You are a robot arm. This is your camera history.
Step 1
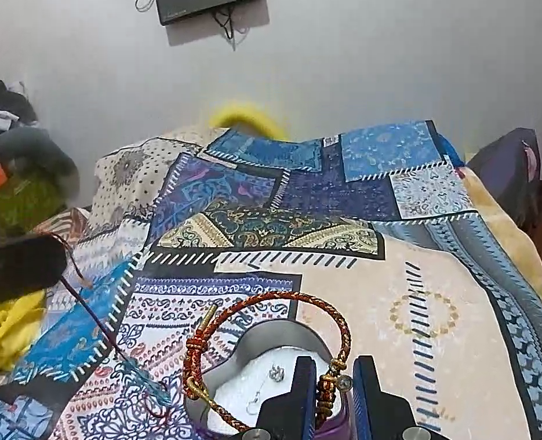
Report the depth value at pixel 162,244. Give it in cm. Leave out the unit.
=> 38.1
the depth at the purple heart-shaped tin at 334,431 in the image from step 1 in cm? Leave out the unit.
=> 16.3
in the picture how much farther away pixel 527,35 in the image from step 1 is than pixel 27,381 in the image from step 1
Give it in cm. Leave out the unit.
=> 80.3
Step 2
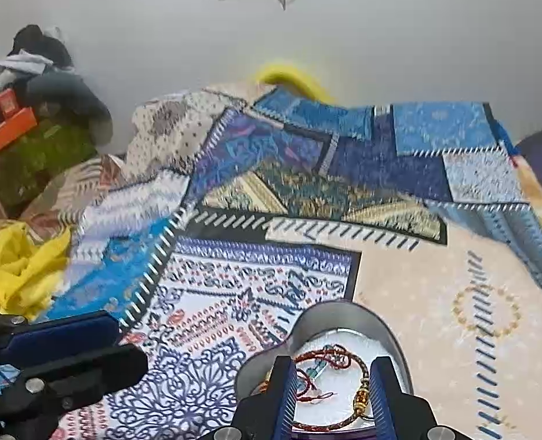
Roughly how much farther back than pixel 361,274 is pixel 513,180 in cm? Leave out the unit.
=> 20.3
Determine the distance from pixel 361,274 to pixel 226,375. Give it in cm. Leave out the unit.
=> 13.2
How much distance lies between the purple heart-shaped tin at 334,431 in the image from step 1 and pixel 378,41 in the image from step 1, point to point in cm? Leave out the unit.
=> 137.7
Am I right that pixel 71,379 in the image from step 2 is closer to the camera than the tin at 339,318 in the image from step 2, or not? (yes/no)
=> Yes
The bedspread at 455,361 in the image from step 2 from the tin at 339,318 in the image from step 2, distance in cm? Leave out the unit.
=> 8.2
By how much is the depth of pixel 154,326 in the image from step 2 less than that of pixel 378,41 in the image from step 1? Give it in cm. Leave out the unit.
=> 93.8
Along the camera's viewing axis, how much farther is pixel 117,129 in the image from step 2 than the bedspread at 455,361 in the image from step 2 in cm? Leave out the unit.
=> 150.5
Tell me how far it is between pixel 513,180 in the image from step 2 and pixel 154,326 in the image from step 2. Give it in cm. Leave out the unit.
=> 55.0
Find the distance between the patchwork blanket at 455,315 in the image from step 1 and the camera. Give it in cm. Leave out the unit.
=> 24.0
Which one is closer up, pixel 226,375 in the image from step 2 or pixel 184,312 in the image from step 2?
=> pixel 226,375 in the image from step 2
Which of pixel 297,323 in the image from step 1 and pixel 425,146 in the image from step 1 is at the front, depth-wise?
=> pixel 297,323 in the image from step 1
